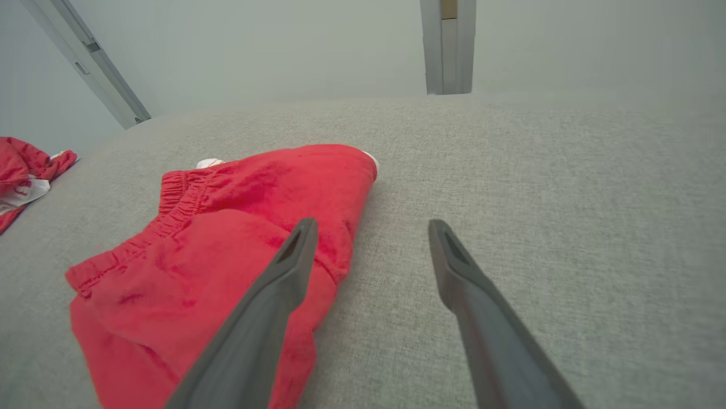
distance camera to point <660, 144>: 19.3 centimeters.
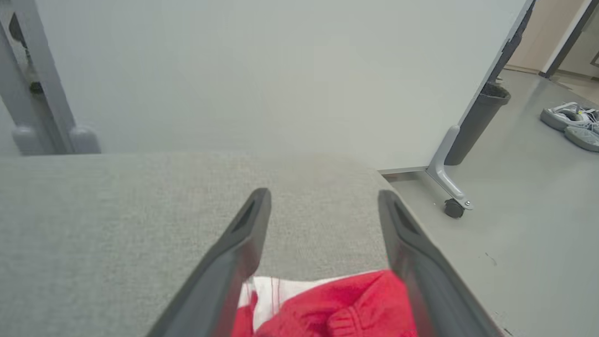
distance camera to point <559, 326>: 61.1 centimeters.
